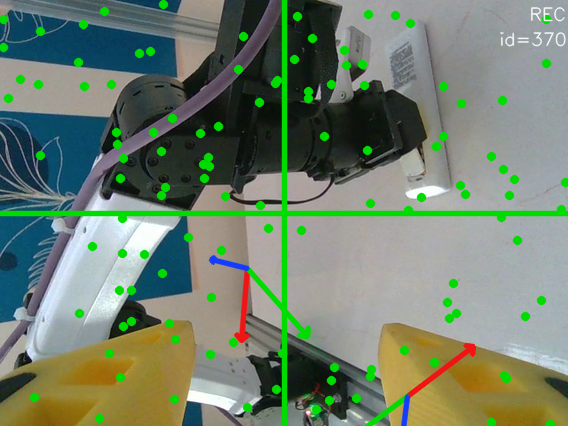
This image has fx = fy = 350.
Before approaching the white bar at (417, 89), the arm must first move 136 mm right and 25 mm up.
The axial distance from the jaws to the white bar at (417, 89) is 311 mm.
